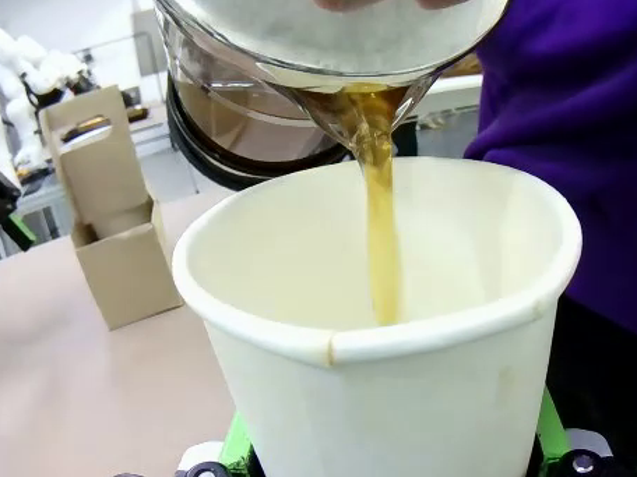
[INFO] estimated depth of the point at (120, 448): 32.2 centimeters
[INFO] the point at (199, 403) observed depth: 35.6 centimeters
[INFO] estimated depth of the point at (81, 360): 43.6 centimeters
